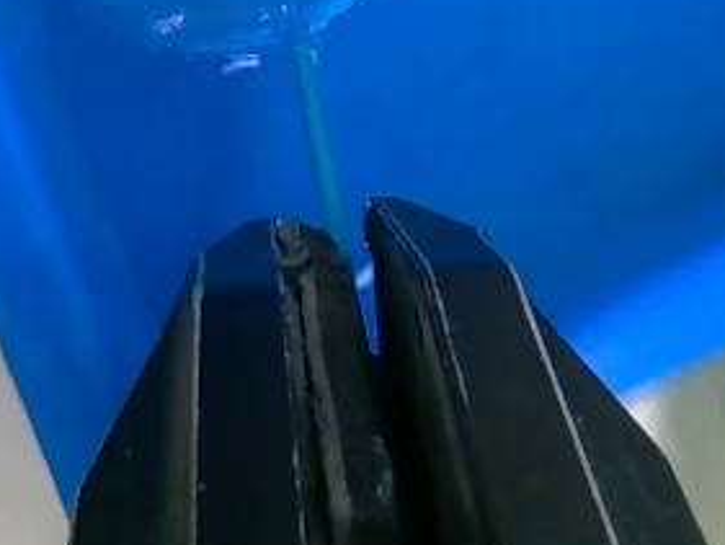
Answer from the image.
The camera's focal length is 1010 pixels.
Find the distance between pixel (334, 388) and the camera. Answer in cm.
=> 7.0 cm
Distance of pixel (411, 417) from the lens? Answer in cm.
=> 6.9 cm
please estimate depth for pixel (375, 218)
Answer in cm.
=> 8.7 cm
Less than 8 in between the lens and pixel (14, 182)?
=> yes
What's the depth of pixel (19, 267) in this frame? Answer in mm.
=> 97 mm
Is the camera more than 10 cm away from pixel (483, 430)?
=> no
